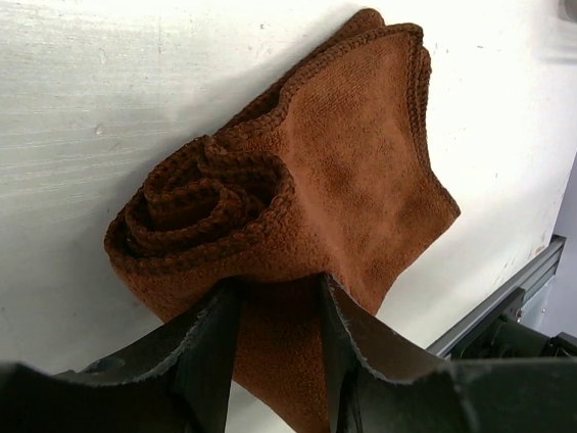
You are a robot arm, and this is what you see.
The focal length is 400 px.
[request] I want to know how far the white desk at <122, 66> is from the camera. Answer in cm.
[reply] Around 13 cm.
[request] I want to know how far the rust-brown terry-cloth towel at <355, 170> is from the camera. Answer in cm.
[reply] Around 20 cm.
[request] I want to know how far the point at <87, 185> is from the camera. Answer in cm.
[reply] Around 13 cm.
